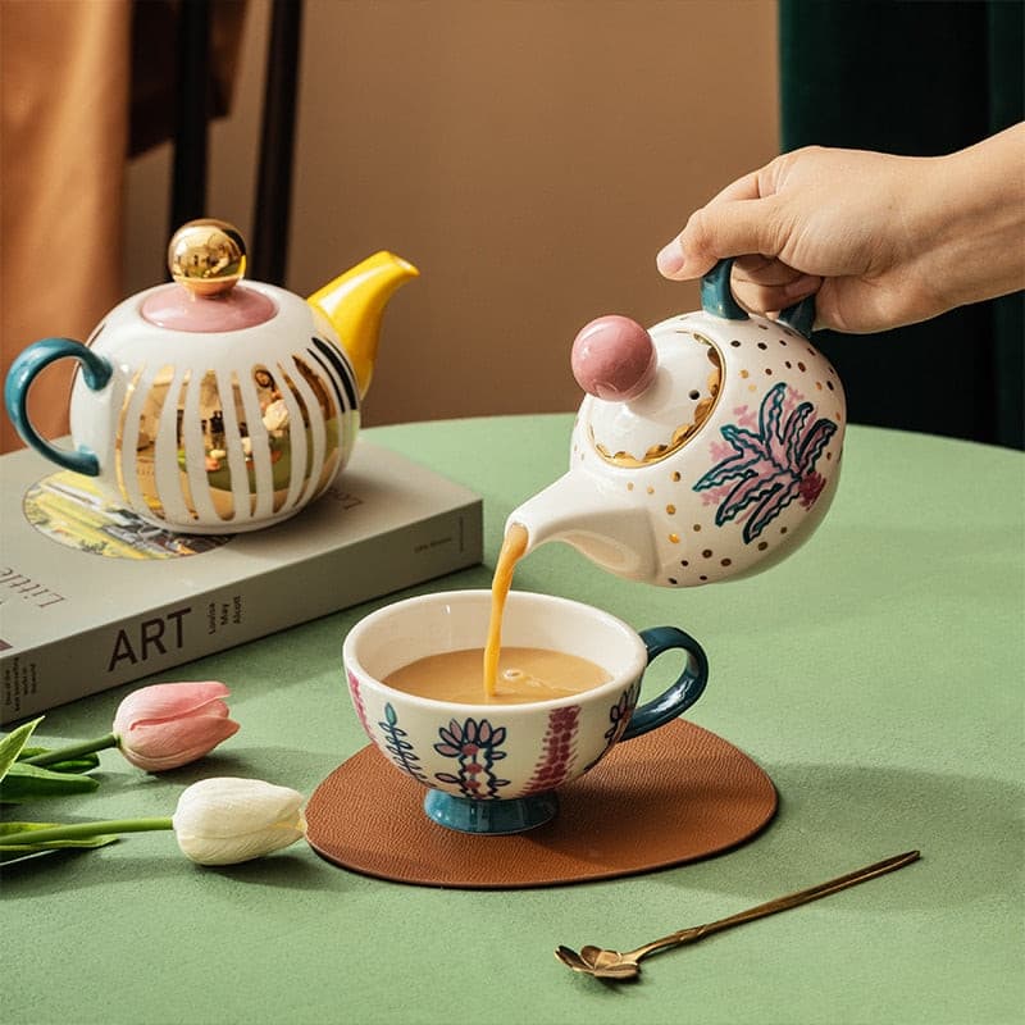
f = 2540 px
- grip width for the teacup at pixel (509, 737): 9 cm
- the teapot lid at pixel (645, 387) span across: 6 cm
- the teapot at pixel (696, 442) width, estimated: 14 cm
